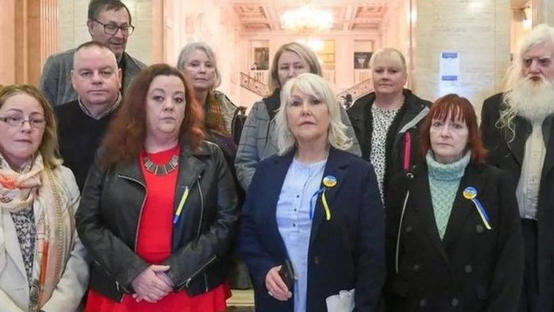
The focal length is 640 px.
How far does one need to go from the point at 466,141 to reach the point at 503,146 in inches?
32.3

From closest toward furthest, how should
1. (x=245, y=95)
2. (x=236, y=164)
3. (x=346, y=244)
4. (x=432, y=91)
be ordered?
(x=346, y=244) → (x=236, y=164) → (x=432, y=91) → (x=245, y=95)

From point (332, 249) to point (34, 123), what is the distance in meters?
1.52

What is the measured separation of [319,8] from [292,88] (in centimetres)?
1749

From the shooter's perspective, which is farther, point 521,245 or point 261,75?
point 261,75

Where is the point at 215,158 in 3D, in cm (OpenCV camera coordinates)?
(-30, 1, 314)

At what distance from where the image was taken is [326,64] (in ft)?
85.2

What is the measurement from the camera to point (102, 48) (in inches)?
139

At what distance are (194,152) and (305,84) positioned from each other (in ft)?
2.05

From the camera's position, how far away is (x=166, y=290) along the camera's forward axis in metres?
2.88

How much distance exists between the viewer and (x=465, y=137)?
10.2ft

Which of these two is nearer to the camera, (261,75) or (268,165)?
(268,165)

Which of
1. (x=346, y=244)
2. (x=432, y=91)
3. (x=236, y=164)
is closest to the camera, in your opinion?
(x=346, y=244)

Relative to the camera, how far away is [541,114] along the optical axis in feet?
12.4

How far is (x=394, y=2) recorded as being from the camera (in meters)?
18.6

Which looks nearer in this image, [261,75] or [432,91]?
[432,91]

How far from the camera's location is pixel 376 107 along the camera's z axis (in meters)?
4.45

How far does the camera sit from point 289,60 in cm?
388

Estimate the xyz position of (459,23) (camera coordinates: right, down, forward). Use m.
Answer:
(2.45, -1.78, 8.66)

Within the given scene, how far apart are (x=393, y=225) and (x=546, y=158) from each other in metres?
1.10

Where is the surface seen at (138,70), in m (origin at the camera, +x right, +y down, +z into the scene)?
(-0.93, -0.57, 4.30)

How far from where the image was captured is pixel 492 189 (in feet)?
10.2

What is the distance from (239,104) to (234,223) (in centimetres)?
2049
